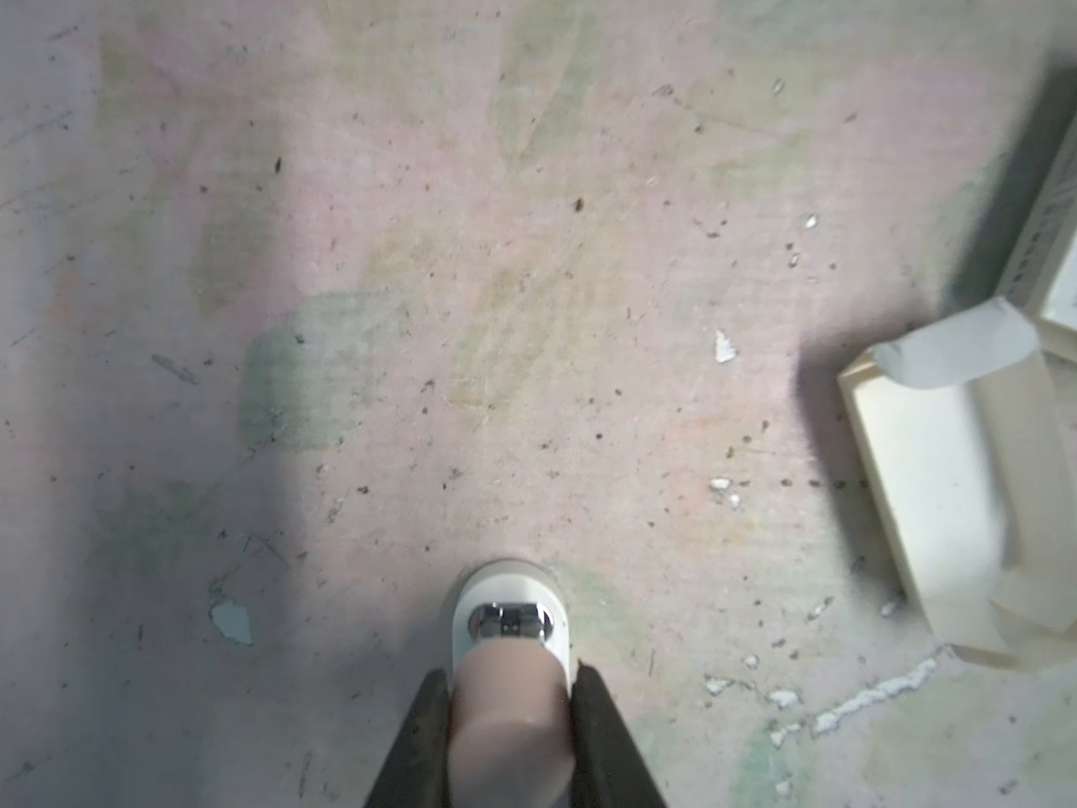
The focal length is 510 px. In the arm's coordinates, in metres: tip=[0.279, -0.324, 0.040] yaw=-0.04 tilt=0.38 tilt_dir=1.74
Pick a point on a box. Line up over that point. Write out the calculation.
Box: at (997, 589)
Going straight down, the gripper lands at: (502, 691)
Error right in the image ≈ 0.110 m
Error up in the image ≈ 0.008 m
Image right, in the arm's axes = (cos(yaw), sin(yaw)) = (cos(-0.04), sin(-0.04)) = (0.999, -0.040)
Image up, in the arm's axes = (-sin(yaw), cos(yaw)) = (0.040, 0.999)
Move = error right × image right + error up × image up = 0.110 × (0.999, -0.040) + 0.008 × (0.040, 0.999) = (0.110, 0.004) m
New position = tip + move = (0.279, -0.324) + (0.110, 0.004) = (0.389, -0.320) m
Distance to move = √(0.110² + 0.004²) = 0.110 m
Already lined up (within 0.02 m)? 0.110 ≥ 0.02, so no
